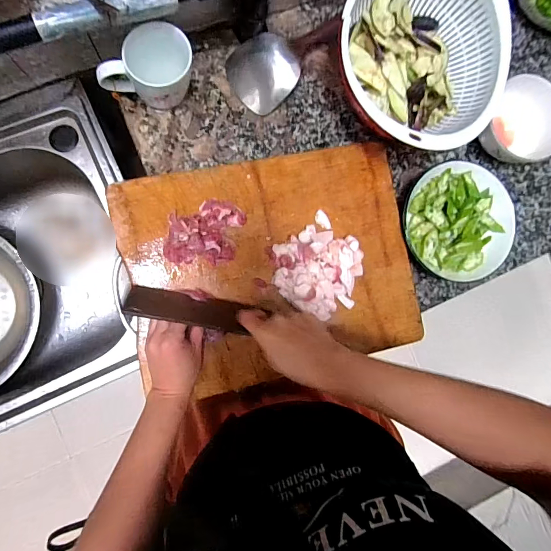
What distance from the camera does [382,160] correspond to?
1.802ft

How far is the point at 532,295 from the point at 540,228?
1252mm

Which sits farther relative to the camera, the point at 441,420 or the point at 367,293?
the point at 367,293

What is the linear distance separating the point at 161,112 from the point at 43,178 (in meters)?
0.272

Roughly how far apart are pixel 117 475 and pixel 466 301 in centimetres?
196.9

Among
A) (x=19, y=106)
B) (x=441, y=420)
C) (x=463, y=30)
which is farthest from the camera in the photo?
(x=463, y=30)

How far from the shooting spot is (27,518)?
1328mm

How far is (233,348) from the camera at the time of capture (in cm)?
49.9

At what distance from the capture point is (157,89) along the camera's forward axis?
17.53 inches

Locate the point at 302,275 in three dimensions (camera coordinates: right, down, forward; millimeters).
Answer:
(33, -1, 498)

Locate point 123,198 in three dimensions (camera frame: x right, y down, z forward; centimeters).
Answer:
(-19.4, -9.9, 46.1)

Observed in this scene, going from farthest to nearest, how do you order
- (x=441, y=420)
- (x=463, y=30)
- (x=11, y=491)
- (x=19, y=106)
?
1. (x=11, y=491)
2. (x=463, y=30)
3. (x=19, y=106)
4. (x=441, y=420)

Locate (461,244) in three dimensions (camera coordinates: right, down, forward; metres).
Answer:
(0.261, -0.046, 0.554)

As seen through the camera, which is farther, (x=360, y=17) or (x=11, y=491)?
(x=11, y=491)

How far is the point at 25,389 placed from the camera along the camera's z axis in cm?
50.7

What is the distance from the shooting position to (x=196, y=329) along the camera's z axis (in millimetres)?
463

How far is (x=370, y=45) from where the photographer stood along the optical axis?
0.501 metres

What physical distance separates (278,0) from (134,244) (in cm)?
40.0

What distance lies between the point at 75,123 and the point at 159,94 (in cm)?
13.1

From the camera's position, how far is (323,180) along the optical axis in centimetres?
52.7

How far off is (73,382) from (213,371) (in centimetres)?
18.6

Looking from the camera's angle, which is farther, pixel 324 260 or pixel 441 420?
pixel 324 260

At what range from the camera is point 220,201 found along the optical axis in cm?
48.3
